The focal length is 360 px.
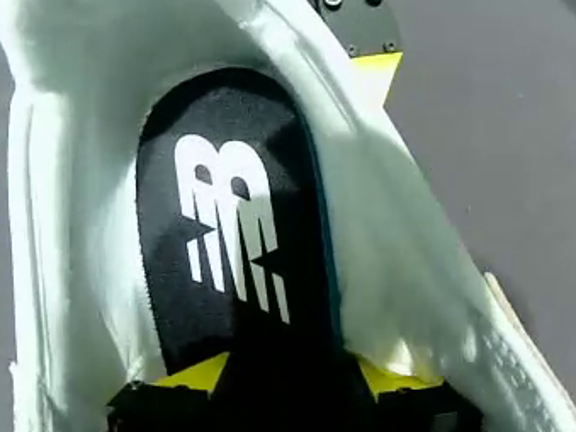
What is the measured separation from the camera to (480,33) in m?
0.148

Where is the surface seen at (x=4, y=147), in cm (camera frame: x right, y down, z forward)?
(-16.4, -4.0, 15.6)

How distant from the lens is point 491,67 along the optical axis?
14.5 cm

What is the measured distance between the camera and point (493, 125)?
142 mm

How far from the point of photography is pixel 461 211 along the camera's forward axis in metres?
0.138

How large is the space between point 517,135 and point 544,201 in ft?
0.111

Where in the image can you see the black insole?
[228,228]

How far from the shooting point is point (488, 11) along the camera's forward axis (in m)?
0.149

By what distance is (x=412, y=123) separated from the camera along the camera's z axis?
0.472ft

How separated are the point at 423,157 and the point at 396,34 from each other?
0.214ft

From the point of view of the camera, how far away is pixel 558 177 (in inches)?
5.39

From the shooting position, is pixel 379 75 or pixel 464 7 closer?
pixel 379 75

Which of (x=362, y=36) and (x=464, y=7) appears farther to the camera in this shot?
(x=464, y=7)

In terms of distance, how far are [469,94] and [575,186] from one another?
0.072 meters

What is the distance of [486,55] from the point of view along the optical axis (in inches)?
5.75

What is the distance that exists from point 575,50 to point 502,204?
12.0cm

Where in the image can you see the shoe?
(68, 73)

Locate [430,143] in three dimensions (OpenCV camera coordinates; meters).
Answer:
(0.060, -0.031, 0.142)

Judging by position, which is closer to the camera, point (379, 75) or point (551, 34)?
point (379, 75)
